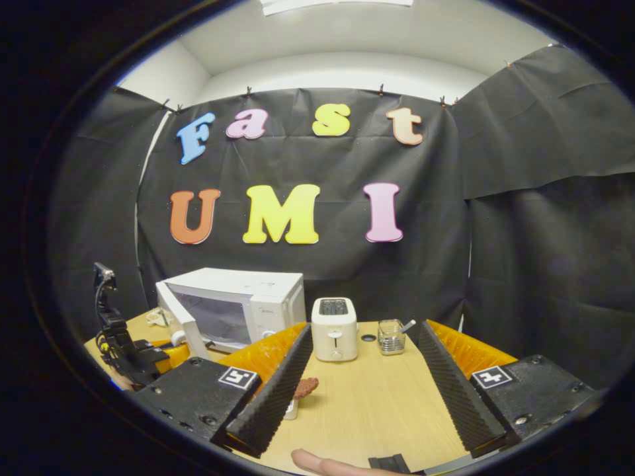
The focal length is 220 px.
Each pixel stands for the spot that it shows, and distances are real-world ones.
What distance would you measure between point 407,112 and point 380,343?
1.277 m

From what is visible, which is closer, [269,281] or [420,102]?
[269,281]

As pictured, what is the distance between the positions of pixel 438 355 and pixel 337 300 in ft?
2.113

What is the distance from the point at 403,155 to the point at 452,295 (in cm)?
83.4

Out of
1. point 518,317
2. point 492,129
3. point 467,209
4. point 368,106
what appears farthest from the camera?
point 368,106

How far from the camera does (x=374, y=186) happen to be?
92.7cm

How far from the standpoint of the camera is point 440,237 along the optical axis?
2.835ft

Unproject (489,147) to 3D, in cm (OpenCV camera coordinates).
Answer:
(72.2, -47.4, 61.7)

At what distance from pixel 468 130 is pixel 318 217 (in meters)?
0.929

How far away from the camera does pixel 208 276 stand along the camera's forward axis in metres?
0.678

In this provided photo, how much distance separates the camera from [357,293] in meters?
0.916

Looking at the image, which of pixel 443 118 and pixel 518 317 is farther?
pixel 443 118

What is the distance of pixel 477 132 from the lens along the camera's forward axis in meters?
0.673

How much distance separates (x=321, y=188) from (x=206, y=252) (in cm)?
67.2

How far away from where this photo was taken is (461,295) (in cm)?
83.0

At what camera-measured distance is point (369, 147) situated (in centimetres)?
93.6

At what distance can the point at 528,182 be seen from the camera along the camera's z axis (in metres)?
0.433

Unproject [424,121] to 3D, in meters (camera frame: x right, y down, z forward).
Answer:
(0.552, -0.748, 0.901)

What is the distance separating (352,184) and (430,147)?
0.469 metres

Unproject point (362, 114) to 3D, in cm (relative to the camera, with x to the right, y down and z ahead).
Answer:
(20.6, -77.4, 95.9)

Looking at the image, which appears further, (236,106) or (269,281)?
(236,106)

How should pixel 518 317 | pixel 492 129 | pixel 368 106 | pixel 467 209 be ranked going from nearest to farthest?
pixel 518 317 → pixel 492 129 → pixel 467 209 → pixel 368 106

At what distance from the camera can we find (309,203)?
96.5 cm
